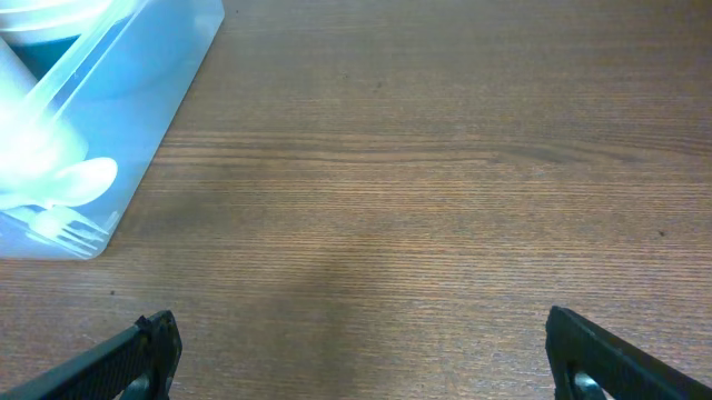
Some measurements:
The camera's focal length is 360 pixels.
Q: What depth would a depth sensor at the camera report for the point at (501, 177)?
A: 0.251 meters
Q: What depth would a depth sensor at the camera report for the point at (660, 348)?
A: 0.185 meters
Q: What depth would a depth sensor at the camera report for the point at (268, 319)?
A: 0.205 meters
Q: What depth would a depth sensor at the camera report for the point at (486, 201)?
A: 0.240 meters
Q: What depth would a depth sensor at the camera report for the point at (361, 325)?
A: 0.200 meters
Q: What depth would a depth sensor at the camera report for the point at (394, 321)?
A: 0.200 meters
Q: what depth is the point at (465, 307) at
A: 0.202 meters
